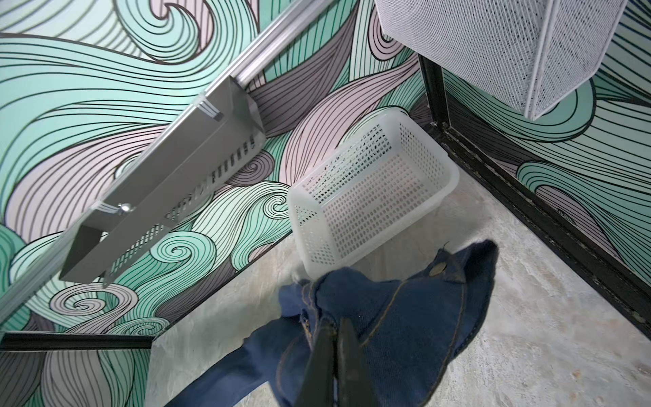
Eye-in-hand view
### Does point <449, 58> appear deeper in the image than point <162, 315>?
No.

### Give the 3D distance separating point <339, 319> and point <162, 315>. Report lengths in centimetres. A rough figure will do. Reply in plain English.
It's about 99 centimeters.

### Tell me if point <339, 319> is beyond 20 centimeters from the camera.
No.

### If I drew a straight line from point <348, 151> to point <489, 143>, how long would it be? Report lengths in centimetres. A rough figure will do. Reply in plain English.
approx 30 centimeters

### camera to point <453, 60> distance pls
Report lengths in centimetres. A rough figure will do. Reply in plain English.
I'd estimate 25 centimeters.

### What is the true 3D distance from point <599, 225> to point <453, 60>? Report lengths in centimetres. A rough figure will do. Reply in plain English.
Estimated: 33 centimeters.

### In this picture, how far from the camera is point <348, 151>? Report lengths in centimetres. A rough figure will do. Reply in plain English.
Estimated at 59 centimeters.

